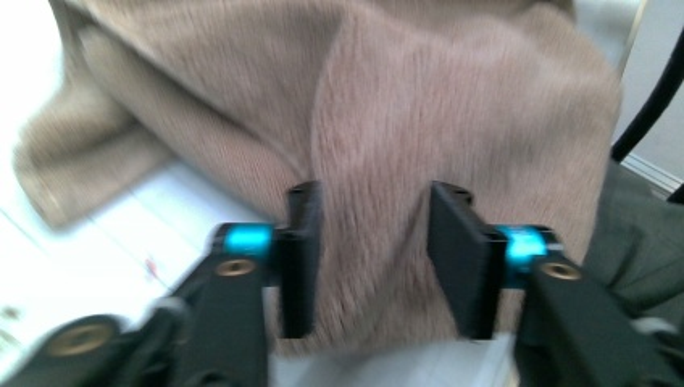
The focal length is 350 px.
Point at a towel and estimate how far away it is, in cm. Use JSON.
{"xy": [404, 105], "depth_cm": 12.2}
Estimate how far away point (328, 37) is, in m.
0.12
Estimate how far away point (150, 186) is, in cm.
16.9
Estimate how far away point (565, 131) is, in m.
0.14
